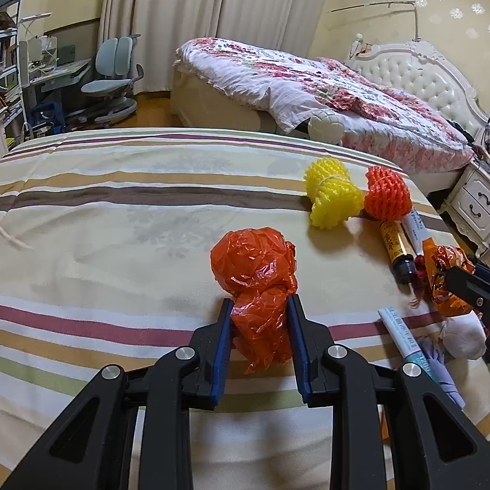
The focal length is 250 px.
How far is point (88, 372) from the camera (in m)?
0.11
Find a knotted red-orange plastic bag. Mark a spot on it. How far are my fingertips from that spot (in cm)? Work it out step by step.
Where the fingertips would meet: pixel (259, 309), depth ~ 13.1 cm
Knotted red-orange plastic bag: pixel (253, 263), depth ~ 12.2 cm
Forward = object depth - fingertip depth = 12.2 - 13.1 = -0.9 cm
Right of the fingertips ~ -0.3 cm
Down from the fingertips ~ -2.5 cm
Total distance = sqrt(forward**2 + right**2 + down**2) = sqrt((-0.9)**2 + (-0.3)**2 + (-2.5)**2) = 2.7 cm
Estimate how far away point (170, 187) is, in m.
0.24
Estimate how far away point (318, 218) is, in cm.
22.1
